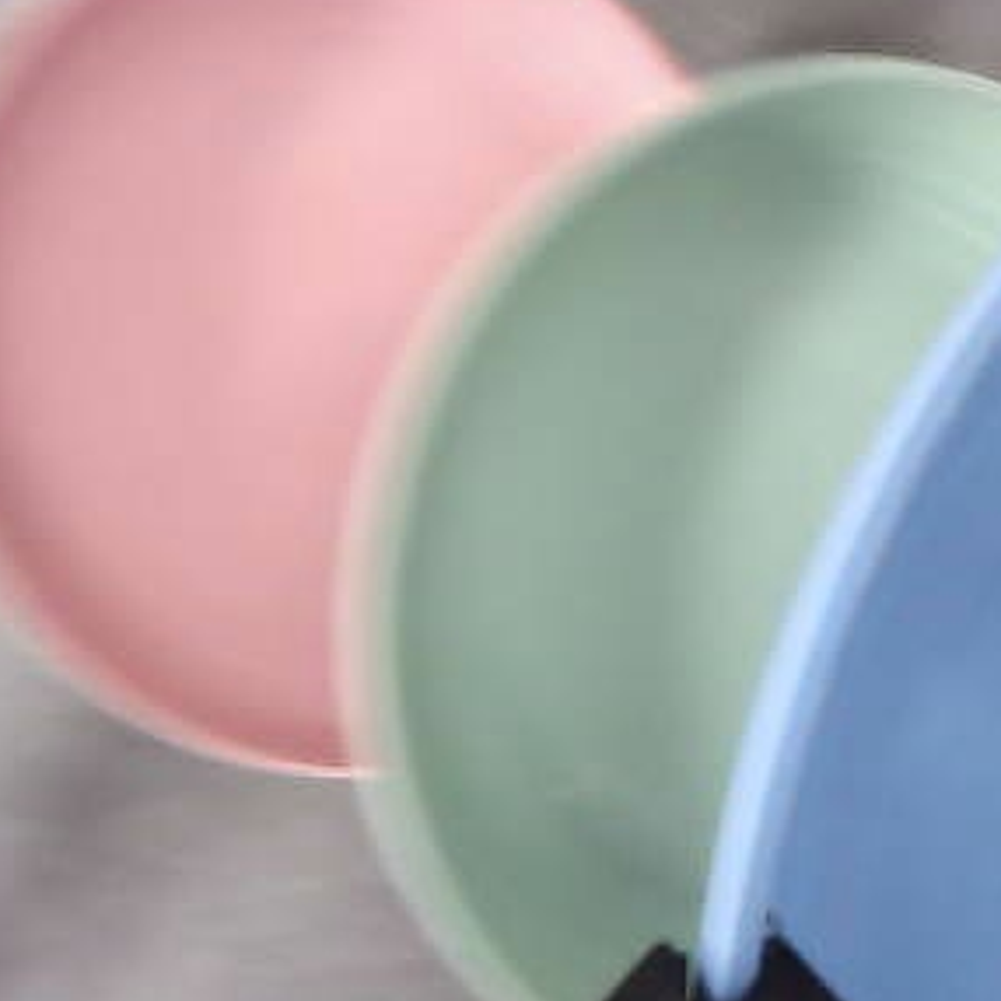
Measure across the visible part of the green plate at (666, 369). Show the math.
Actual size ≈ 16.4 cm
Opposite edges: (423, 919), (855, 59)
Size in pixels = sqrt((855 - 423)^2 + (919 - 59)^2) = 962 px
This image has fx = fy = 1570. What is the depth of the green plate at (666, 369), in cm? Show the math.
Distance from the camera = focal length * actual size / size in pixels = 1570 * 16.4 / 962 = 26.8 cm
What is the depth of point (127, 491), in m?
0.361
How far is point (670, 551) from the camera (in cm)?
30.3
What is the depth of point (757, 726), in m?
0.121
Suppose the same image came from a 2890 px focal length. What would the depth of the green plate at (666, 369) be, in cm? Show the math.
Distance from the camera = focal length * actual size / size in pixels = 2890 * 16.4 / 962 = 49.3 cm
